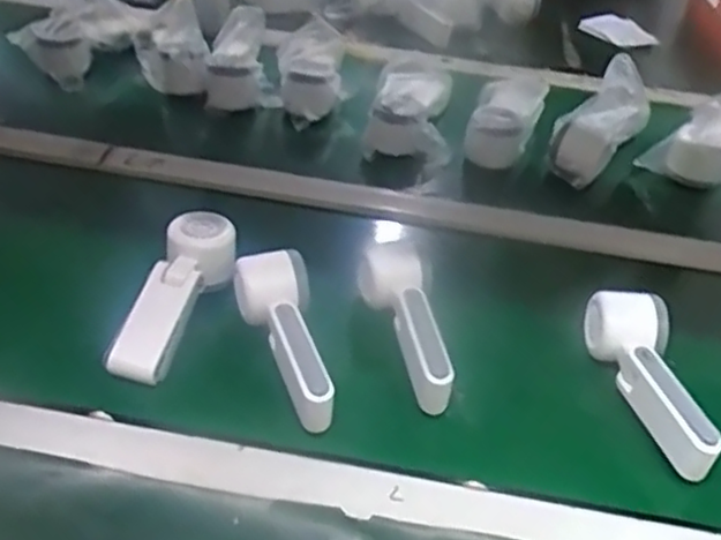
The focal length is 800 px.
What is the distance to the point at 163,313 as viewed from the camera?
604 millimetres

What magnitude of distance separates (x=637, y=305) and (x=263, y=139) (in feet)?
1.465

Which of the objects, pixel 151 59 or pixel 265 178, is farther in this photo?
pixel 151 59

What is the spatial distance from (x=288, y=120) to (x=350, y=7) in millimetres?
187

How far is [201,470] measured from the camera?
0.551 meters

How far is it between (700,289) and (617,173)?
16.9 centimetres

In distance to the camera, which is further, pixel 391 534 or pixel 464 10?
pixel 464 10

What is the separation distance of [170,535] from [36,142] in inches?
16.01

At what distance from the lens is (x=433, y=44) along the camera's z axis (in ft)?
3.347

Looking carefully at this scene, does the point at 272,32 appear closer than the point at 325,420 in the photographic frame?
No

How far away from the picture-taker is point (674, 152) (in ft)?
2.833

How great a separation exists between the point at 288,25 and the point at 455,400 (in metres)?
0.479

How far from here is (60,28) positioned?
0.777 m

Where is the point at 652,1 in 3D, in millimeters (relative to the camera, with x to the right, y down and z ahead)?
(438, -403, 1189)

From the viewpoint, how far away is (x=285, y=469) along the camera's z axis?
555 mm

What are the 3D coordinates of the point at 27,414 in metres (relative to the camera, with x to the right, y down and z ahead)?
(-0.238, 0.103, 0.574)

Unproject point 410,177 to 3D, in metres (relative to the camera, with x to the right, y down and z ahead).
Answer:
(0.053, -0.099, 0.851)

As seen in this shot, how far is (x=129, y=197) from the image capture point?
0.774m

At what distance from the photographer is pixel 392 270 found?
0.638 metres

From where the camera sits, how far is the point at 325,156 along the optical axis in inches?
36.21

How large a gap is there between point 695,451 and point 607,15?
2.559 ft

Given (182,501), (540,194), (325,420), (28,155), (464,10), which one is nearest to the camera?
(182,501)

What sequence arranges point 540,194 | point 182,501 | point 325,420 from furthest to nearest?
point 540,194 > point 325,420 > point 182,501
